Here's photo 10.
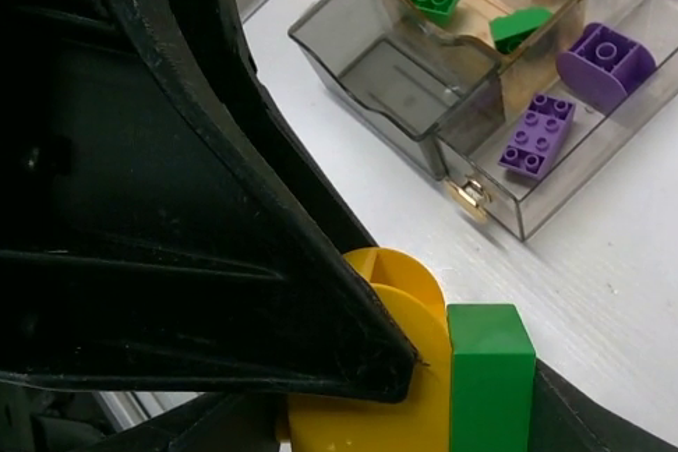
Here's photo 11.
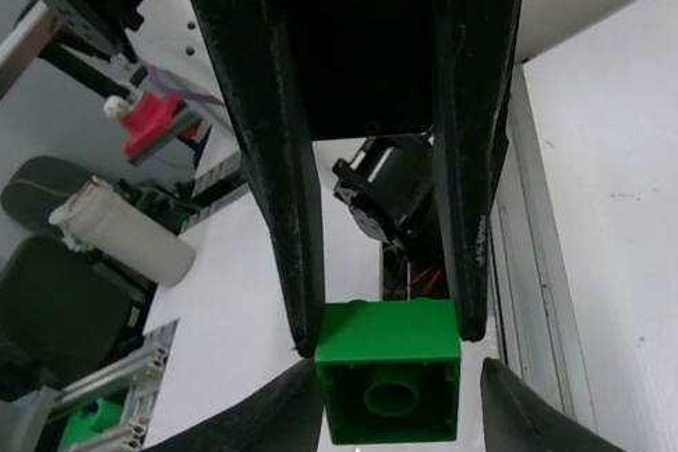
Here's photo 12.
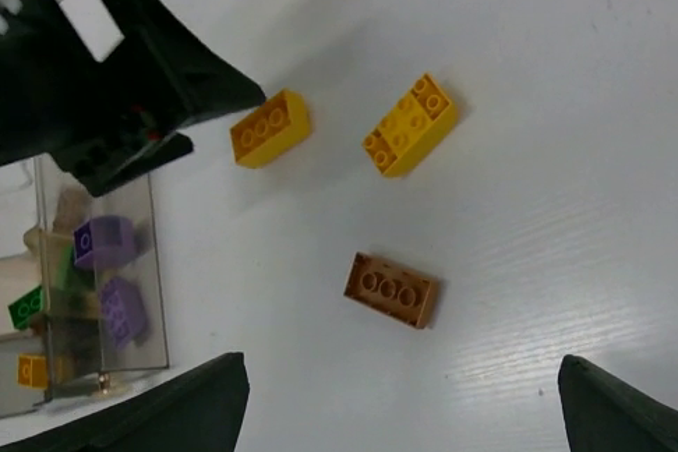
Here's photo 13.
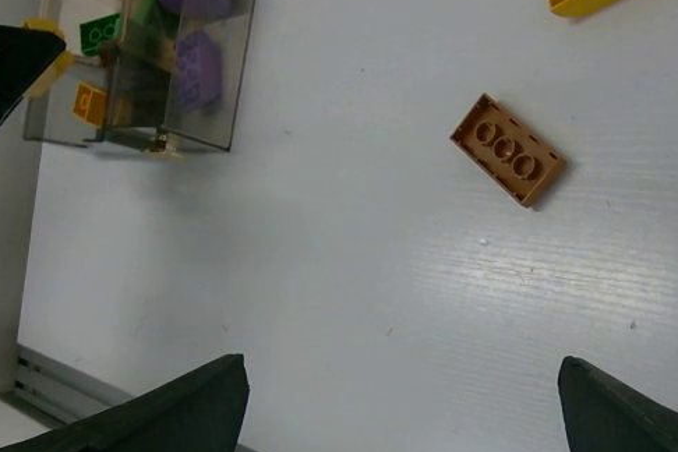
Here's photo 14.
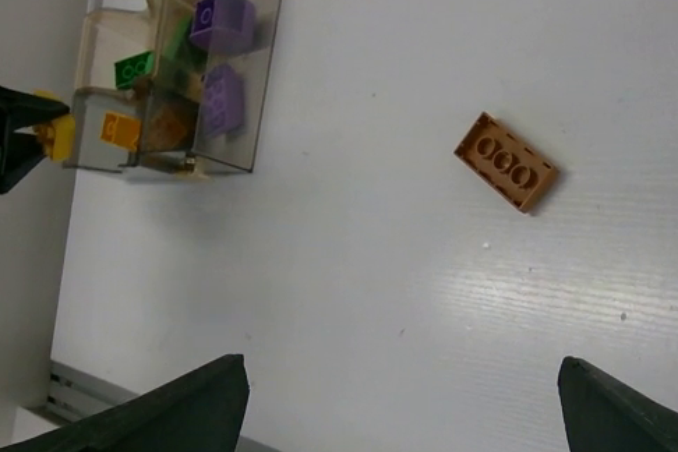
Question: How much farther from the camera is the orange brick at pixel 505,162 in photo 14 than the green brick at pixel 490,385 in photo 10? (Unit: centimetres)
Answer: 20.4 cm

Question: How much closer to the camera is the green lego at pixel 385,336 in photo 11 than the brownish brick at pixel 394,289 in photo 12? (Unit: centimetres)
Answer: 22.7 cm

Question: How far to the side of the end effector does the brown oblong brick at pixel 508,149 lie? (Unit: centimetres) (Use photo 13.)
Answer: Right by 5.2 cm

